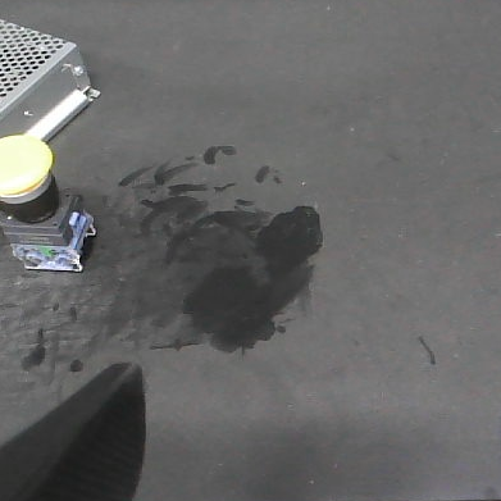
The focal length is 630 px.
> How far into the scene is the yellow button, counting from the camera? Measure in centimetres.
31.5
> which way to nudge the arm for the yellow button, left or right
left
